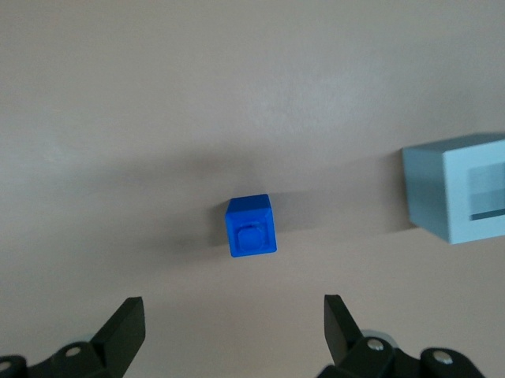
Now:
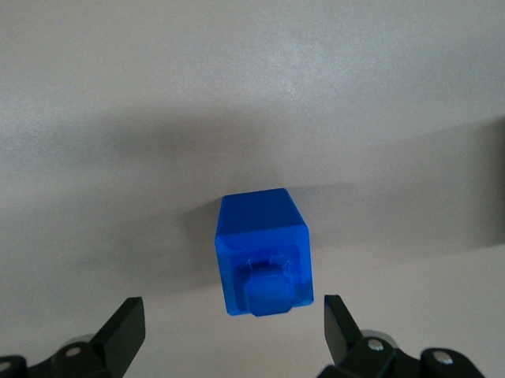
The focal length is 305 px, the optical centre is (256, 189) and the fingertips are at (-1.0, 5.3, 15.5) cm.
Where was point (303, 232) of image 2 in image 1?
[269, 211]
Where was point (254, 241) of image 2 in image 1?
[244, 215]
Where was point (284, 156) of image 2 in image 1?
[266, 175]
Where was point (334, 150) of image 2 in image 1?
[295, 171]
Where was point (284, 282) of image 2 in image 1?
[257, 233]
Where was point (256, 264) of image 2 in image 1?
[244, 226]
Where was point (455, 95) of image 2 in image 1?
[365, 139]
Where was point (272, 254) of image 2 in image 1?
[253, 222]
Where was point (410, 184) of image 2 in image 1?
[342, 192]
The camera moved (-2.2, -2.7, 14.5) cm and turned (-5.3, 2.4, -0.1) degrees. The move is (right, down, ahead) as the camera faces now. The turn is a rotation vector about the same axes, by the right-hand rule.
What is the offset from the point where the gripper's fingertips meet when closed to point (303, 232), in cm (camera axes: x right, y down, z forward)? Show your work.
Match in image 1: (269, 211)
Lens distortion: small
Without the rotation = (269, 211) rotated by (5.3, -2.4, 0.1) degrees = (256, 183)
Parallax in y = 183 - 232 = -49 px
Pixels from centre = 183 - 189 = -6 px
Depth = (focal length * move down - pixels from centre * move ahead) / parallax = (305 * (-2.7) - (-6) * 14.5) / (-49) = (-823.5 - (-87)) / (-49) = -736.5 / (-49) = 15.0 cm
Right of the camera = (x - centre x) * depth / focal length = (303 - 256) * 15.0 / 305 = 2.3 cm
Down from the camera = (y - centre y) * depth / focal length = (232 - 189) * 15.0 / 305 = 2.1 cm
Offset = (right, down, depth) - fingertips = (2.3, 2.1, 15.0) - (-1.0, 5.3, 15.5) = (3.3, -3.2, -0.5) cm
Would closing now pinch that exact spot? no
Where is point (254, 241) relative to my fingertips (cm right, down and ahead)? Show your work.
Match in image 1: (244, 215)
Lens distortion: small
Without the rotation = (244, 215) rotated by (5.3, -2.4, 0.1) degrees = (231, 187)
Parallax in y = 187 - 241 = -54 px
Pixels from centre = 187 - 189 = -2 px
Depth = (focal length * move down - pixels from centre * move ahead) / parallax = (305 * (-2.7) - (-2) * 14.5) / (-54) = (-823.5 - (-29)) / (-54) = -794.5 / (-54) = 14.7 cm
Right of the camera = (x - centre x) * depth / focal length = (254 - 256) * 14.7 / 305 = -0.1 cm
Down from the camera = (y - centre y) * depth / focal length = (241 - 189) * 14.7 / 305 = 2.5 cm
Offset = (right, down, depth) - fingertips = (-0.1, 2.5, 14.7) - (-1.0, 5.3, 15.5) = (0.9, -2.8, -0.8) cm
Would closing now pinch that exact spot? no
